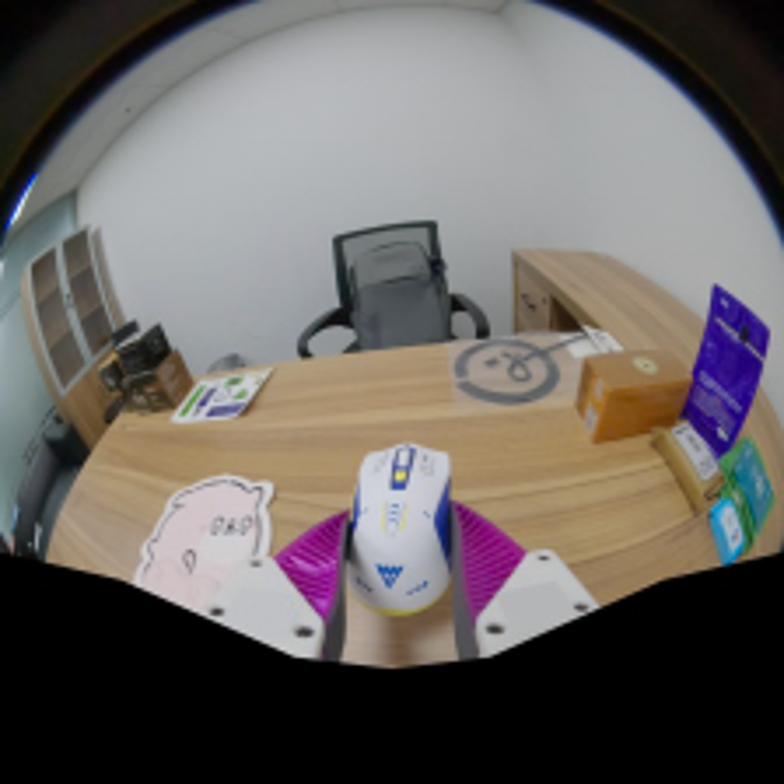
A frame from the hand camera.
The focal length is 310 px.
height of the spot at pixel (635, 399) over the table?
0.058 meters

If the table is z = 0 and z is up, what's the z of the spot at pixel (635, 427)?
0.016 meters

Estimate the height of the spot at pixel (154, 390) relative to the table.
0.056 meters

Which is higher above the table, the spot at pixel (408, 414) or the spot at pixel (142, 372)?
the spot at pixel (142, 372)

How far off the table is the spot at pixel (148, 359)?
0.121 meters

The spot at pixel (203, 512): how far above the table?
0.000 meters

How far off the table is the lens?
0.253 meters

